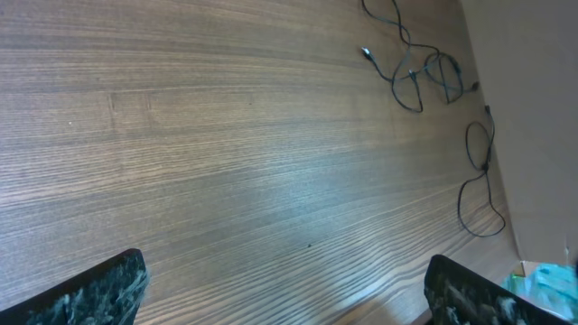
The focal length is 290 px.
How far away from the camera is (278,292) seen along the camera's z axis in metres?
0.38

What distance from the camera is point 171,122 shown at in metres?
0.33

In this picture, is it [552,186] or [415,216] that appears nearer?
[415,216]

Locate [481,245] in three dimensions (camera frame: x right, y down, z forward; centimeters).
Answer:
(47.5, 20.2, 71.7)

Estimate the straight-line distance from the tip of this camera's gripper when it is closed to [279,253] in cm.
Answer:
30.7

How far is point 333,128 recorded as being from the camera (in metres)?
0.48

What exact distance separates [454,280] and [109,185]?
12.13 inches

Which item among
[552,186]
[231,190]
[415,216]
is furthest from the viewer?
[552,186]

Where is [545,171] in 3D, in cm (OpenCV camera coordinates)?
(67.5, 2.2, 76.3)

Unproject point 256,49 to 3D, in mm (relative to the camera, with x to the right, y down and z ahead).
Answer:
(-46, -162, 415)

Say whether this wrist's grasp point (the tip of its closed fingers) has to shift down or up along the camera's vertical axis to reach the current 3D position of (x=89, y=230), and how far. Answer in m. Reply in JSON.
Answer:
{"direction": "down", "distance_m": 0.030}

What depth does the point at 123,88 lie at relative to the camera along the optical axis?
12.20 inches

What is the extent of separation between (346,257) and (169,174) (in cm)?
29.1

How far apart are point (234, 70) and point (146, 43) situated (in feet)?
0.35

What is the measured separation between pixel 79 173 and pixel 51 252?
73 mm

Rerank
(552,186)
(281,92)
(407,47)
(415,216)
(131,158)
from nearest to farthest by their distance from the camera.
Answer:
(131,158) → (281,92) → (415,216) → (407,47) → (552,186)

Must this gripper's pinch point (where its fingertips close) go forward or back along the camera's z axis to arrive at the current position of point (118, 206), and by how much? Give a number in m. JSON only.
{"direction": "forward", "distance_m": 0.197}

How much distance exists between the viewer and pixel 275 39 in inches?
17.21

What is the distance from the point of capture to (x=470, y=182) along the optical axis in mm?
724

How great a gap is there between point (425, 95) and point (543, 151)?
15.45 inches

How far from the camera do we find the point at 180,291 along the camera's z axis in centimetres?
31.4

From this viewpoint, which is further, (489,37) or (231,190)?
(489,37)

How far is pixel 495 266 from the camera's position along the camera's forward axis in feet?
2.45

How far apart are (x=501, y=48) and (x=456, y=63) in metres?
0.15

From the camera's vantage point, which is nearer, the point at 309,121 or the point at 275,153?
the point at 275,153

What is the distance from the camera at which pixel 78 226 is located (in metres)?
0.27

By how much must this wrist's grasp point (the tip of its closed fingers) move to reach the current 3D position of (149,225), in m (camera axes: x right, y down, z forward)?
(-0.146, 0.031, 0.211)
